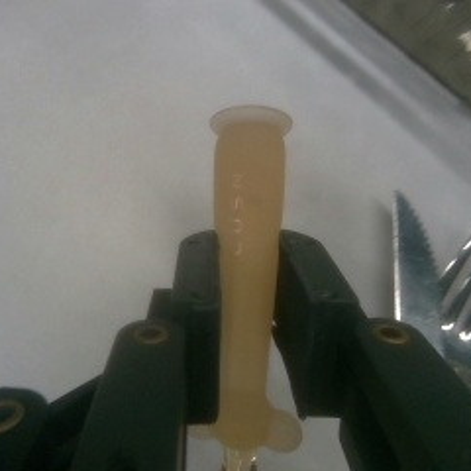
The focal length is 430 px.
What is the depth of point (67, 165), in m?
0.161
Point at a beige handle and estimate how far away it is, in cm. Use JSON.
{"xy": [252, 426], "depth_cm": 8.5}
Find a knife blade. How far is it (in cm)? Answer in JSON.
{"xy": [417, 271], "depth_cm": 13.6}
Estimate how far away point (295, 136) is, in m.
0.162
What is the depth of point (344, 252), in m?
0.148
